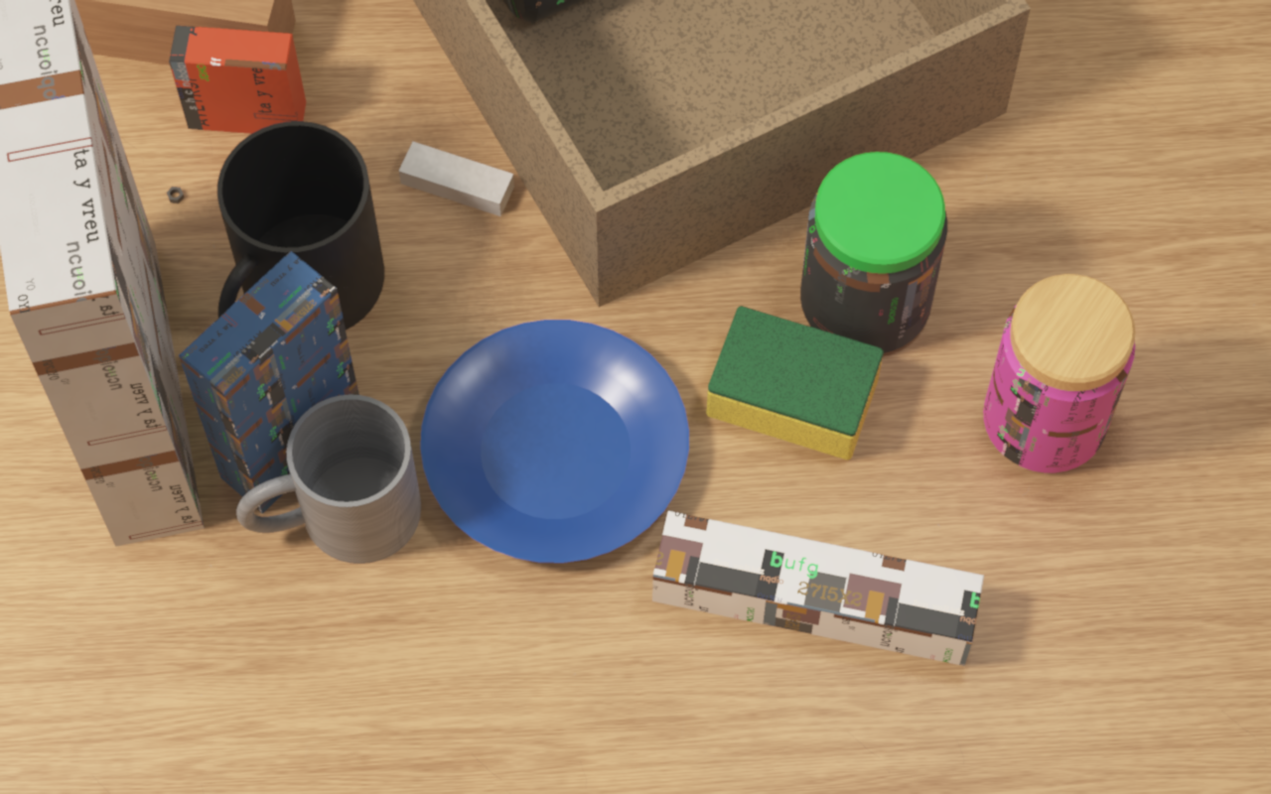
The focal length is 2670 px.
The distance of the box at pixel [88, 277] from the block at pixel [457, 179] is about 0.40 m.
The camera is separated from the box at pixel [88, 277] by 1.34 m.
Straight-line distance, the jar at pixel [874, 250] to the mug at pixel [300, 208]: 0.38 m.
The camera is separated from the jar at pixel [874, 250] by 1.56 m.
The photo places the mug at pixel [300, 208] at a depth of 1.69 m.
